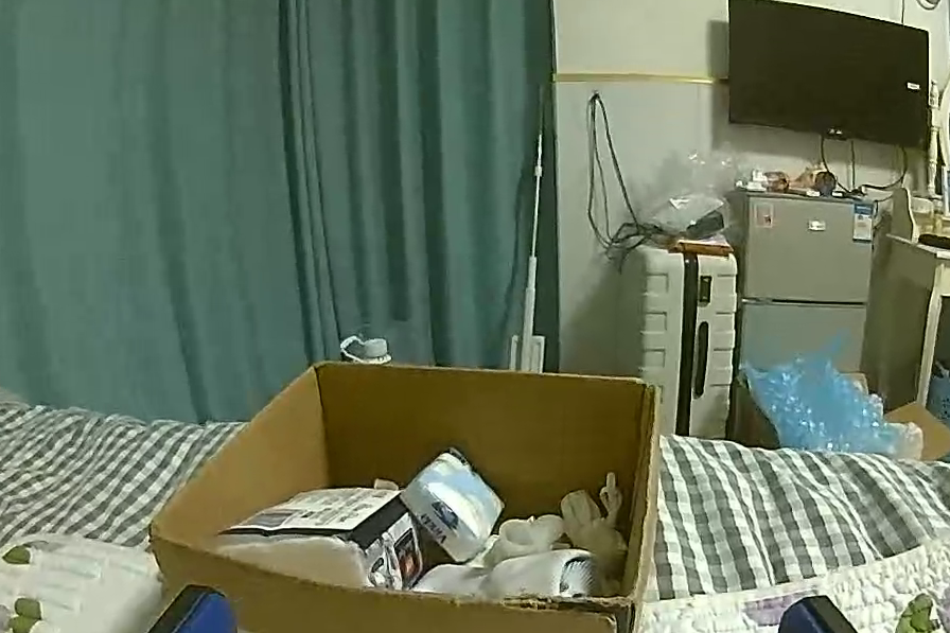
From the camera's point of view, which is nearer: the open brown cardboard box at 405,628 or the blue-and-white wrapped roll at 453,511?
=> open brown cardboard box
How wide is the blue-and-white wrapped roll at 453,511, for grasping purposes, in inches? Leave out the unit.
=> 2.3
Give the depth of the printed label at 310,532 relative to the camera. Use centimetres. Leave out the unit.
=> 28.6
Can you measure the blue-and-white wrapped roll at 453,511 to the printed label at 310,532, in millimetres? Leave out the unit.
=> 96
